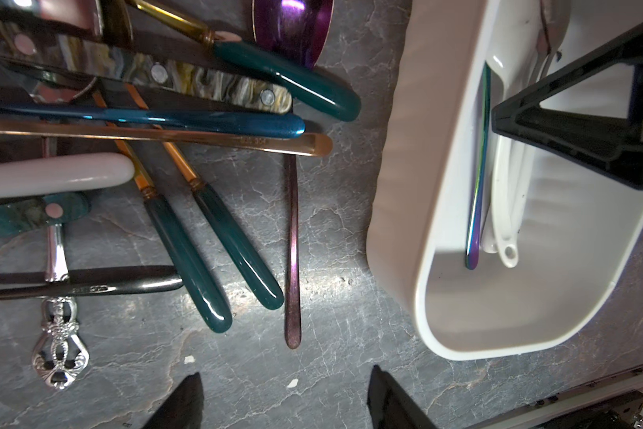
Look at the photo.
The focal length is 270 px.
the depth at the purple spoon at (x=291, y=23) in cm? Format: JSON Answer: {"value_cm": 12.0}
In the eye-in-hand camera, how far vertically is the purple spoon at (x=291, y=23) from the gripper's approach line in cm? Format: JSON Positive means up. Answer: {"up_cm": 11.4}
